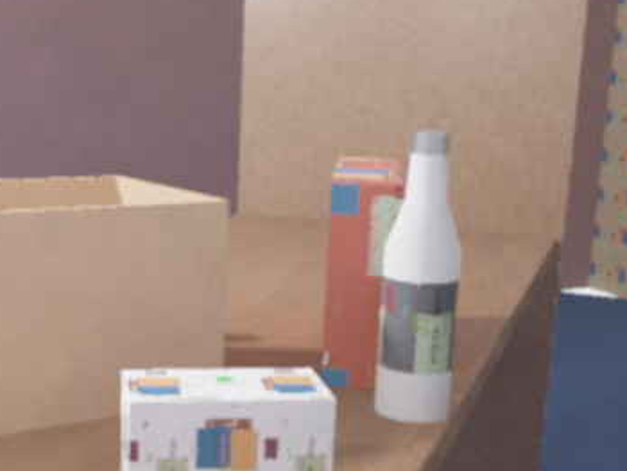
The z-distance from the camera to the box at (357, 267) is 89.2 centimetres.
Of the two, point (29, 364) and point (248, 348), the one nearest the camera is point (29, 364).
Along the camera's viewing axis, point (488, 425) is 193.4 centimetres out.
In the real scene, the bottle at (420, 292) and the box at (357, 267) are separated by 9.3 centimetres, point to point.
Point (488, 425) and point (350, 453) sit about 123.7 centimetres from each other.
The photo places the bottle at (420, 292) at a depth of 81.4 centimetres.
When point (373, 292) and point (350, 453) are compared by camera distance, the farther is point (373, 292).
